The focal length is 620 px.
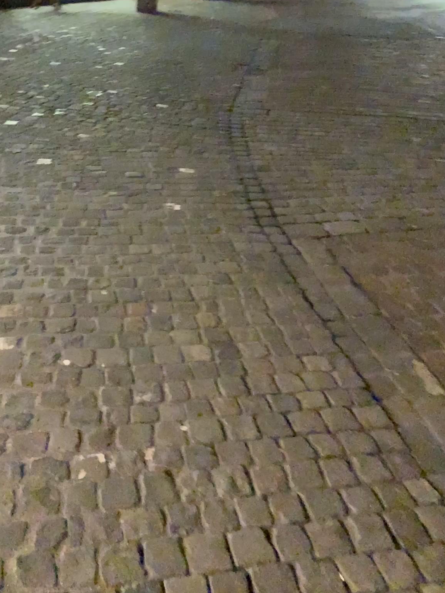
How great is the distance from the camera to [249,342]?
2.24m

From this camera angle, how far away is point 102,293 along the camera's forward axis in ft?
7.90

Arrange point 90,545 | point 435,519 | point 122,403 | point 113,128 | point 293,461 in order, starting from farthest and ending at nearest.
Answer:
1. point 113,128
2. point 122,403
3. point 293,461
4. point 435,519
5. point 90,545

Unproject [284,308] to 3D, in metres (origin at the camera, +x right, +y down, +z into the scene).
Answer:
(0.25, 0.05, 2.47)

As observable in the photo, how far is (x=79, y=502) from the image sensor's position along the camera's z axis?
1.55 m

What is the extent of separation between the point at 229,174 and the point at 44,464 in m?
2.47

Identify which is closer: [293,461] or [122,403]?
[293,461]

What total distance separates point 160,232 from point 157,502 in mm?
1606

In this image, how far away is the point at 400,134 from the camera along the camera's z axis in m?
4.71

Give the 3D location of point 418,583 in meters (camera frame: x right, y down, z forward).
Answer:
(0.45, 0.67, 1.47)

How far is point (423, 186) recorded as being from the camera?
12.3ft

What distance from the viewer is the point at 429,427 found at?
195 centimetres

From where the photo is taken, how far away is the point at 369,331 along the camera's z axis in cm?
237

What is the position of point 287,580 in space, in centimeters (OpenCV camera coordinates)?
(15, 65, 143)

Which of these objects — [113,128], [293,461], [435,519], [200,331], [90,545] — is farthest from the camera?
[113,128]

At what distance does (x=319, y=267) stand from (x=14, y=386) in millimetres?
1457

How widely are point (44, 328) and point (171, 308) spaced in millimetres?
489

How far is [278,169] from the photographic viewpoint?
12.8 feet

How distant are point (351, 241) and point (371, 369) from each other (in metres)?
1.01

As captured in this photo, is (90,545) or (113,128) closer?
(90,545)

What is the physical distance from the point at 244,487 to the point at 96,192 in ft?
6.87

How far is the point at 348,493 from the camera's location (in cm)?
168

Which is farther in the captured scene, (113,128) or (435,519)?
(113,128)
